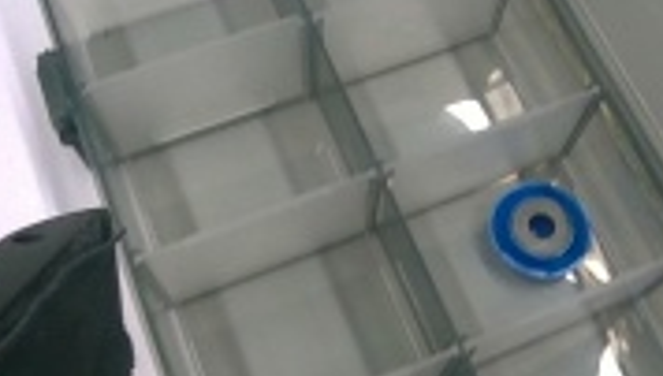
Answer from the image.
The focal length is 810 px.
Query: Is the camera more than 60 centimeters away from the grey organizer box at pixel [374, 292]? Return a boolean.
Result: False
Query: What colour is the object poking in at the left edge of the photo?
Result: The object at the left edge is black.
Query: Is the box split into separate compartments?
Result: Yes, by thin dividers.
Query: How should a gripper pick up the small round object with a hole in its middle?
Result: Reach straight down into its compartment and grip it gently by its outer rim, keeping clear of the dividers.
